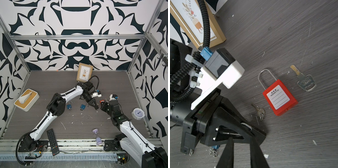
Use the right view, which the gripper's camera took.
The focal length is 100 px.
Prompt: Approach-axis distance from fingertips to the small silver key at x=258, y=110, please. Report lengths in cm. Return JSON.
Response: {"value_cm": 10}

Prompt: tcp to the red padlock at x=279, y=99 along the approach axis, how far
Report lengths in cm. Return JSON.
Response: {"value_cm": 7}

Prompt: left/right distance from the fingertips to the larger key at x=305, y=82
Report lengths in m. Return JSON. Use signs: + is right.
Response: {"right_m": 0.11}

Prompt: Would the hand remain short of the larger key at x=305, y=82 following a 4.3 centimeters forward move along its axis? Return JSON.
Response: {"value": true}

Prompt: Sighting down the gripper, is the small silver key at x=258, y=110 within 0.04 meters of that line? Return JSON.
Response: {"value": false}

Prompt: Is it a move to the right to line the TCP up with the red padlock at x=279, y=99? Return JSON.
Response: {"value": true}

